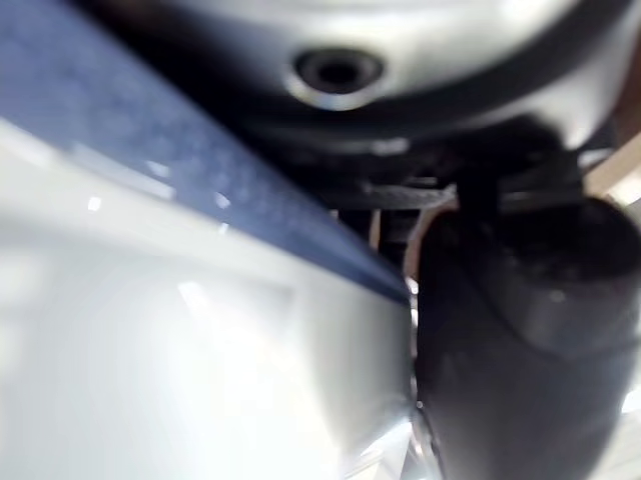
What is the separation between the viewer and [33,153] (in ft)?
0.10

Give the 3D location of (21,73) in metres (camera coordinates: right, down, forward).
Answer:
(-0.031, -0.019, 0.029)

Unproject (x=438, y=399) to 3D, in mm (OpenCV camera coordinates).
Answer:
(22, 30, 65)

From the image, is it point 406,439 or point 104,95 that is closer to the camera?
point 104,95

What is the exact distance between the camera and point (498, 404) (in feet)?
0.17

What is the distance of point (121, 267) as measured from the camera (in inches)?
2.05

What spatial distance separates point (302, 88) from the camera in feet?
0.13

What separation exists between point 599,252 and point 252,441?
7.3 centimetres

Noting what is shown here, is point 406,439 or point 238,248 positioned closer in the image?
point 238,248

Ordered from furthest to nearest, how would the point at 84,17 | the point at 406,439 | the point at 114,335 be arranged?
the point at 406,439 > the point at 114,335 > the point at 84,17

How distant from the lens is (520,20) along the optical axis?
3.7 cm

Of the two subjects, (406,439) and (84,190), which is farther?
(406,439)

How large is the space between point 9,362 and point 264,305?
0.03 meters

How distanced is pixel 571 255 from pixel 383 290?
0.115 ft

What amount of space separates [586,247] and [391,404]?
0.167ft

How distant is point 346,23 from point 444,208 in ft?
0.14

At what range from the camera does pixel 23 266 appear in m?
0.04

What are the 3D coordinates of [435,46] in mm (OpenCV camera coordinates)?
(12, -25, 34)

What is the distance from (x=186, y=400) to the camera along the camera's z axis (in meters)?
0.06

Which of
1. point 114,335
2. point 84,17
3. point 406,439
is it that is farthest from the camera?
point 406,439

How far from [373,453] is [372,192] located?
0.06 metres

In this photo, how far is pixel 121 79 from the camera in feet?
0.11

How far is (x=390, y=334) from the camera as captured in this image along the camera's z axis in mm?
70
